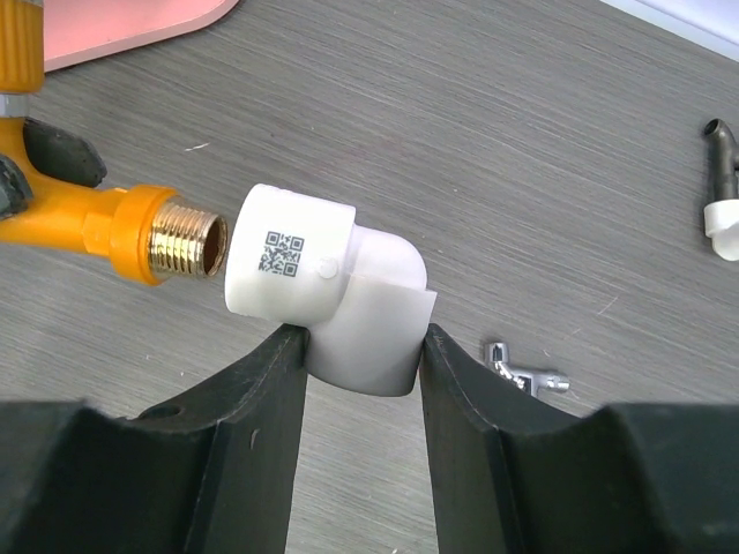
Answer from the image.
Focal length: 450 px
In this image, the depth of point (513,286) is roughly 44.1 centimeters.
The z-distance from the camera to point (141,405) is 40.1 centimeters.
Point (447,214) lies at roughly 44.4 centimeters from the camera.
Along the camera's viewing axis, point (614,342) is 44.3 centimeters out.
The range from the camera to point (644,203) is 46.2 centimeters.
Taking depth into account, point (644,203) and point (513,286) are 16.8 centimeters apart.
The distance of point (447,214) from point (141,405) is about 33.4 centimeters.
Point (464,47) lies at a distance from point (614,342) of about 33.5 centimeters.
